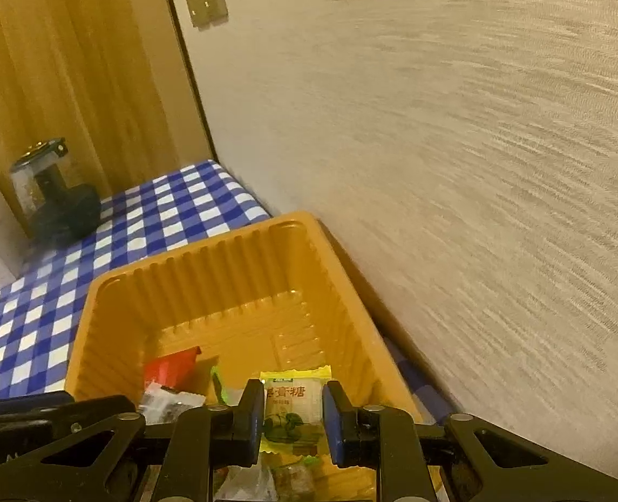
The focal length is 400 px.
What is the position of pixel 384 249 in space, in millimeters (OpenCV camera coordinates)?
(50, -2, 269)

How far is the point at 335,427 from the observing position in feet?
0.314

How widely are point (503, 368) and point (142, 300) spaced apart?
0.304 metres

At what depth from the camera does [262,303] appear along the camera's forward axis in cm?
36.9

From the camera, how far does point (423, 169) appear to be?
0.641ft

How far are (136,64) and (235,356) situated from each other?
0.548 meters

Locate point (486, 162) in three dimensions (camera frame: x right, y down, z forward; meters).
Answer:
(0.072, -0.037, 0.152)

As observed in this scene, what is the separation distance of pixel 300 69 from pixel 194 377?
9.92 inches

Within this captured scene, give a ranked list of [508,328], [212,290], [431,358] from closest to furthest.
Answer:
[508,328] → [431,358] → [212,290]

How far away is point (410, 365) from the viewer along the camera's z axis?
0.931 ft

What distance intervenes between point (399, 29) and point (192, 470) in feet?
0.604

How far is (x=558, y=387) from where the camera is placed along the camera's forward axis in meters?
0.147

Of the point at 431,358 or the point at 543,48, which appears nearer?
the point at 543,48

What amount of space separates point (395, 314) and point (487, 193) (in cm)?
14.7

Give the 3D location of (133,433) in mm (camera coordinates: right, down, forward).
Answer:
(-38, 39, 74)

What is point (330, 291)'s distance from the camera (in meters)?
0.277

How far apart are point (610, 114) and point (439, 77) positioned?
0.080 m

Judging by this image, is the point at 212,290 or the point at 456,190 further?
the point at 212,290

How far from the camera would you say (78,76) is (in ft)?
1.834

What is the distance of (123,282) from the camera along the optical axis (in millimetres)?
342

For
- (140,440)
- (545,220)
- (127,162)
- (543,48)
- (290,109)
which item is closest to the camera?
(140,440)

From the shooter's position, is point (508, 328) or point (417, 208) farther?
point (417, 208)

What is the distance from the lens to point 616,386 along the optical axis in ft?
0.377
